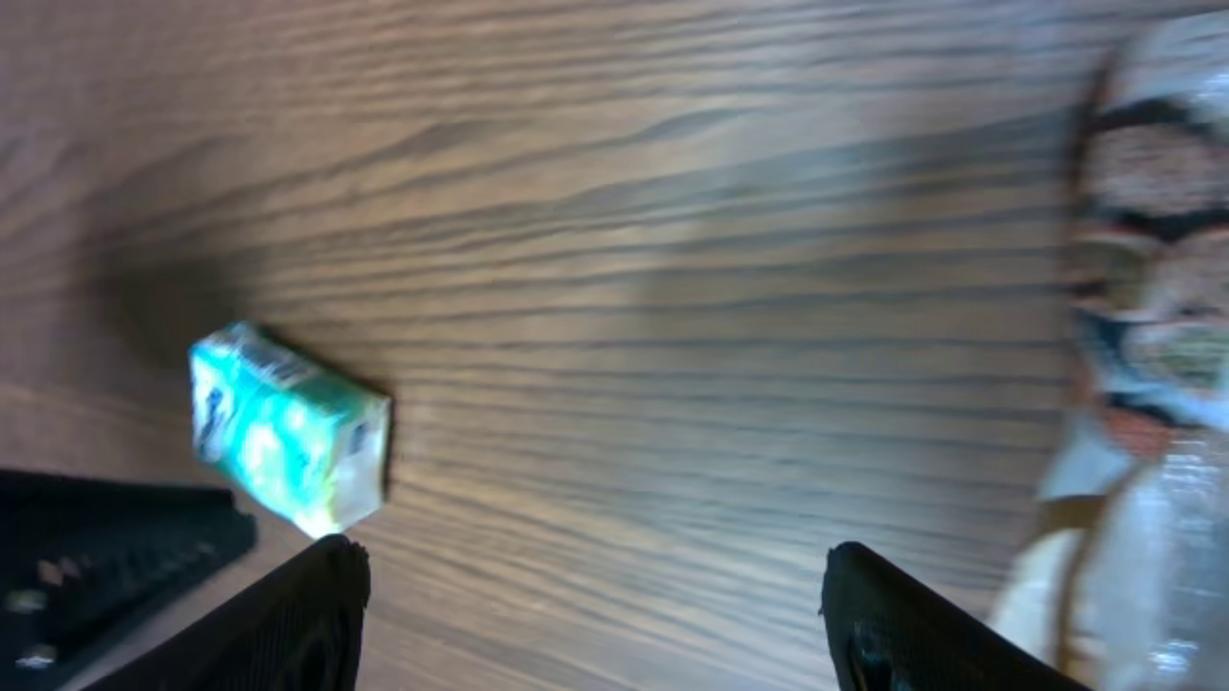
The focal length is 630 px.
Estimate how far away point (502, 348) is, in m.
0.20
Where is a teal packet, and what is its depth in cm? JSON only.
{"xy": [289, 423], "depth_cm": 20.5}
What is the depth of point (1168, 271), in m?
0.10
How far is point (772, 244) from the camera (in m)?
0.15
